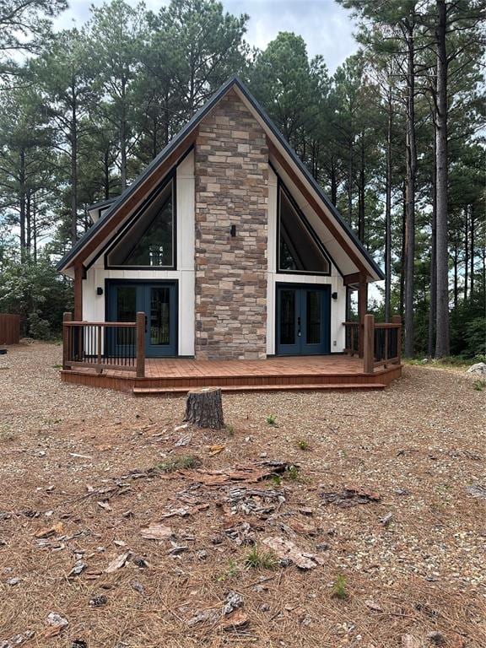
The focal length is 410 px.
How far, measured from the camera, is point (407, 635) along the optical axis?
1824mm

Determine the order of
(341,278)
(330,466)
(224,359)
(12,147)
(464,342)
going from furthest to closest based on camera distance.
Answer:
1. (12,147)
2. (464,342)
3. (341,278)
4. (224,359)
5. (330,466)

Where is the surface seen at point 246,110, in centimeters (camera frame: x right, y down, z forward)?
(9, -526, 1018)

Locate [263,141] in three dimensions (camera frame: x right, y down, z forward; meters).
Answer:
(0.51, -4.54, 10.23)

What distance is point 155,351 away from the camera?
10367 millimetres

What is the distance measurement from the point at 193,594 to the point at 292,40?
2268 centimetres

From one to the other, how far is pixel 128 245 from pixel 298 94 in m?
12.5

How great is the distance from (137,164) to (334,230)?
1591 cm

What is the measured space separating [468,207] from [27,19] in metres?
22.8

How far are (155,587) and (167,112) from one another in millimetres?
20361

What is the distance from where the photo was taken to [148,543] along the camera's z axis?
2.50 meters

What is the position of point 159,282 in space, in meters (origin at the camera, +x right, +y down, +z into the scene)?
(-2.12, -1.05, 10.39)

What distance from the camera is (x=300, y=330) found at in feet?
37.7

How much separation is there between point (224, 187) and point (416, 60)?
485 inches

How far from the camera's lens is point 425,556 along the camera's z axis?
96.5 inches

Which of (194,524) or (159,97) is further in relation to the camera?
(159,97)

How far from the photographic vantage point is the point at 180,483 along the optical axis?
3.33m

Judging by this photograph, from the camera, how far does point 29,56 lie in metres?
16.9

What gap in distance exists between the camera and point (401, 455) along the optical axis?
165 inches

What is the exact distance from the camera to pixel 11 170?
24.4 metres

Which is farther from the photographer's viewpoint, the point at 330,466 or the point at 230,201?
the point at 230,201

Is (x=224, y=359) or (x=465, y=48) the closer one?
(x=224, y=359)

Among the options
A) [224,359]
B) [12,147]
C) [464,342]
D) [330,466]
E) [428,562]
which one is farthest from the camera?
[12,147]
